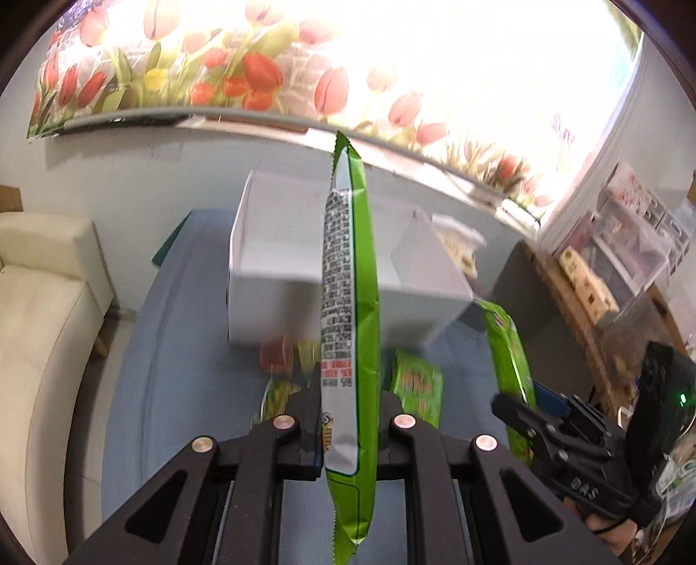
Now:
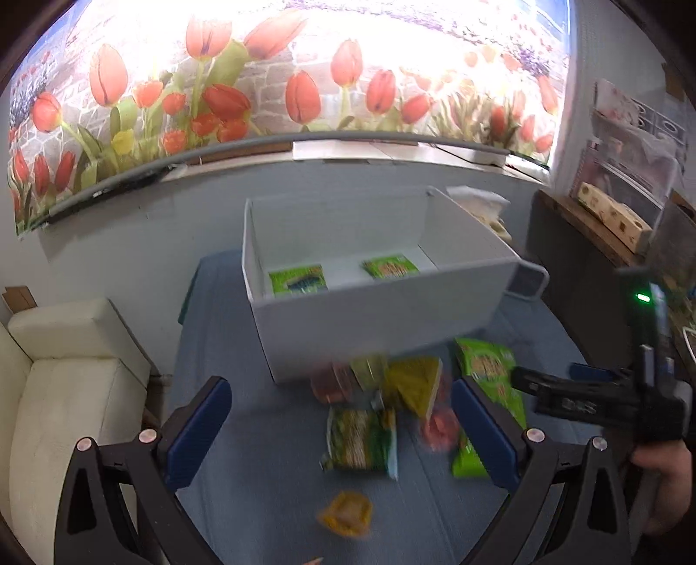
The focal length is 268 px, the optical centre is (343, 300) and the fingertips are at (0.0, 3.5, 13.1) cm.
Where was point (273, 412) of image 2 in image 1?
[220, 366]
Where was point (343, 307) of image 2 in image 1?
[308, 295]
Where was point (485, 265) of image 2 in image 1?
[440, 294]
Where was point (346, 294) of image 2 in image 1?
[314, 283]
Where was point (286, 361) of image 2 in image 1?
[244, 326]
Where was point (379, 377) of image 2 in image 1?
[319, 362]
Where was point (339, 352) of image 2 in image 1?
[292, 330]
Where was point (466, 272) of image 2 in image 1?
[420, 296]
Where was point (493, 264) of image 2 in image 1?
[447, 295]
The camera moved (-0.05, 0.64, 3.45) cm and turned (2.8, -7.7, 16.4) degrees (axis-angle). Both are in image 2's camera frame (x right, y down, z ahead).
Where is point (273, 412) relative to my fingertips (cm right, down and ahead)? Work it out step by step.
Match in image 1: (220, 366)
Lens distortion: too large to triangulate
Estimated depth ≈ 24.3 cm
Right of the camera ≈ -6.9 cm
Down from the camera ≈ 11.1 cm
From the fingertips = (right, down, depth) - fingertips = (-6.9, 11.1, 24.3) - (0.0, 3.5, 13.1) = (-6.9, 7.6, 11.2) cm
Would closing now pinch that exact spot? no
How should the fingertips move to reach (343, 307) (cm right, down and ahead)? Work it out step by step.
Match in image 1: (308, 295)
Lens distortion: small
Corrected for the turn = (308, 295) rotated by (-2.8, 7.7, -16.4) degrees = (346, 313)
Disparity in y = 313 - 307 = 6 px, too small to triangulate
Estimated depth ≈ 21.7 cm
Right of the camera = (x - centre x) × depth / focal length = (343 - 343) × 21.7 / 268 = 0.0 cm
Down from the camera = (y - centre y) × depth / focal length = (307 - 300) × 21.7 / 268 = 0.6 cm
From the fingertips = (right, down, depth) - fingertips = (0.0, 0.6, 21.7) - (0.0, 3.5, 13.1) = (0.0, -2.9, 8.6) cm
Would closing now pinch that exact spot? no
